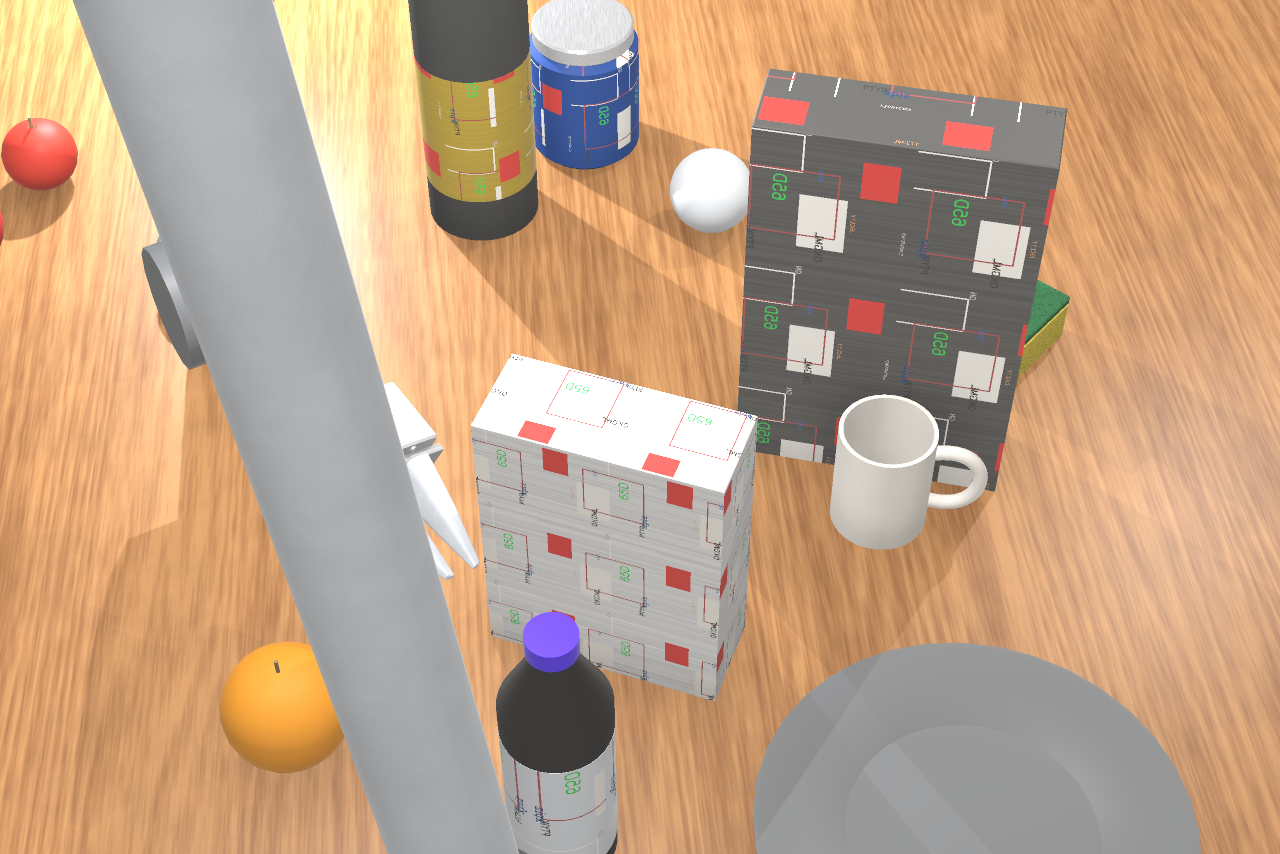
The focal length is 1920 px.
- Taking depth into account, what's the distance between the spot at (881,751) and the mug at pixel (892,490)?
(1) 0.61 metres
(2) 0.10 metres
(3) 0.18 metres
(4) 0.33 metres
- 3
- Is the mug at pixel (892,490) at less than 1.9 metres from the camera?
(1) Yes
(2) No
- 1
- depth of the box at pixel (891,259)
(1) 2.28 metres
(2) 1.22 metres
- 2
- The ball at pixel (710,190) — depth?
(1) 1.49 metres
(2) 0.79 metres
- 1
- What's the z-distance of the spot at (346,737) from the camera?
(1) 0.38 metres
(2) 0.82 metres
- 2
